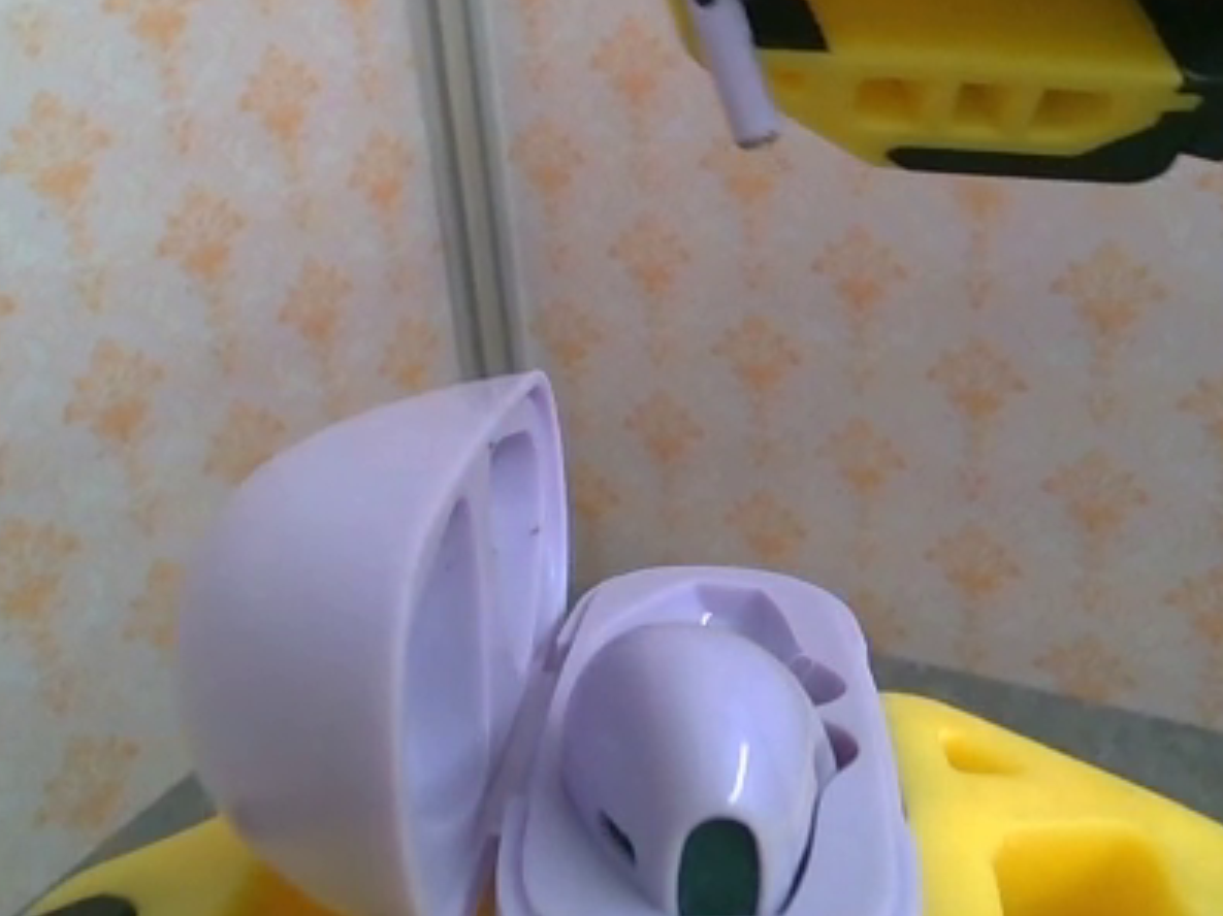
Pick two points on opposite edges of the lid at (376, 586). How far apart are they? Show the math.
True span ≈ 2.8 cm
Edge pixels: (295, 883), (430, 394)
Span in pixels = √((430 - 295)² + (883 - 394)²) = 507 px
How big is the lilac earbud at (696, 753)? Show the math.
True span ≈ 1.3 cm
Edge pixels: (650, 898), (734, 636)
Span in pixels = √((734 - 650)² + (898 - 636)²) = 275 px
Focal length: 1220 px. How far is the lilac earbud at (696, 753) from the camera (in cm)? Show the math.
Distance = focal length × true span / span in pixels = 1220 × 1.3 / 275 = 5.8 cm
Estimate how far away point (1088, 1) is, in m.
0.152
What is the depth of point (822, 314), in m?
0.747
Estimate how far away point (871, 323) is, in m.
0.733
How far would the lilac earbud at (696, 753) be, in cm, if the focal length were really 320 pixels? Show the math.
Distance = focal length × true span / span in pixels = 320 × 1.3 / 275 = 1.5 cm
